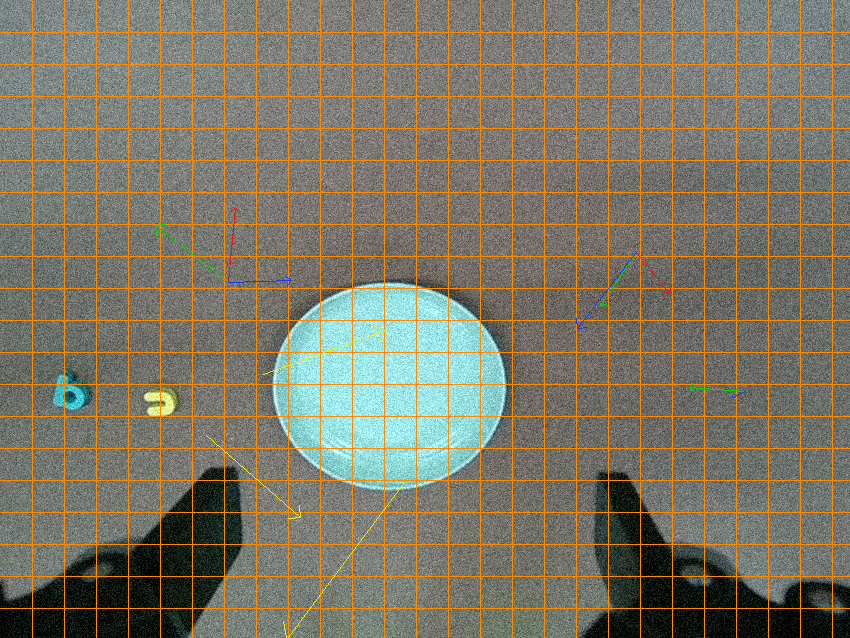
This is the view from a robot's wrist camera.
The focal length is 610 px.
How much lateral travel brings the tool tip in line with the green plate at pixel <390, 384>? left 5.1 cm
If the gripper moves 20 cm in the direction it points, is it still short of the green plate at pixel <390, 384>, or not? yes
